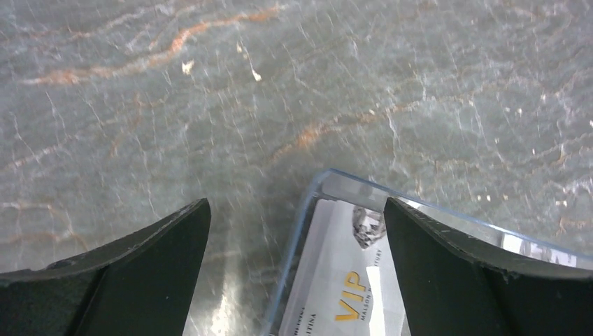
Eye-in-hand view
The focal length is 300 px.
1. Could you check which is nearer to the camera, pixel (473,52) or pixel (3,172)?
pixel (3,172)
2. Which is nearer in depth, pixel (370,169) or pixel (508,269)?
pixel (508,269)
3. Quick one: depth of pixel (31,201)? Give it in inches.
7.0 inches
